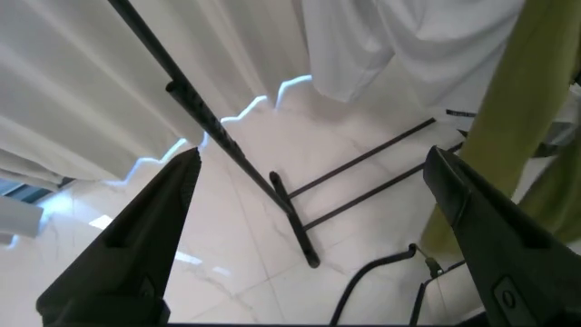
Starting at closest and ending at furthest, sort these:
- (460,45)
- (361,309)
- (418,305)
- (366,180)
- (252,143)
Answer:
(460,45)
(418,305)
(361,309)
(366,180)
(252,143)

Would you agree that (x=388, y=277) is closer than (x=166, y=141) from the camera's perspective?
Yes

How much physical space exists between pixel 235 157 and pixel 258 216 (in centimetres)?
52.3

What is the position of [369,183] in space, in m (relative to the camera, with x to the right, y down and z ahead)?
(0.298, 0.071, 1.104)

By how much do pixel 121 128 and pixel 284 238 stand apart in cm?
82.1

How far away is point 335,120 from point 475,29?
78.9cm

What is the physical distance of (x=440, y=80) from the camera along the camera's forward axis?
633 millimetres

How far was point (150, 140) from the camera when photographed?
134.7 centimetres

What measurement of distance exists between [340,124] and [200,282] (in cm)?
84.4

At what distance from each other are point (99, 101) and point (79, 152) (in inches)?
11.02

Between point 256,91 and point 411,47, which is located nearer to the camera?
point 411,47

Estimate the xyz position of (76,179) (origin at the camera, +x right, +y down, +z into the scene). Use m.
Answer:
(-1.110, 0.075, 1.519)

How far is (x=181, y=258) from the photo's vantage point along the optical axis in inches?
46.04

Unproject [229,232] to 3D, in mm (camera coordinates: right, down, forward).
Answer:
(-238, 270, 1168)

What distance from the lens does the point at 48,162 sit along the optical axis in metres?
1.264

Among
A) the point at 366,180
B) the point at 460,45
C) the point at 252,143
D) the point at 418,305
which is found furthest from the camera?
the point at 252,143

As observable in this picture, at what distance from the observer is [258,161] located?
128.5cm

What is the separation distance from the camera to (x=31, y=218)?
1.407 metres

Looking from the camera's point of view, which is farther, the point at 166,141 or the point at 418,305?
the point at 166,141

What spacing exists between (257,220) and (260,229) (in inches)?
1.64

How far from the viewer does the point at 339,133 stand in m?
1.244

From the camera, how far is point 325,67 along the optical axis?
812 millimetres

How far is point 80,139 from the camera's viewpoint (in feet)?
3.933
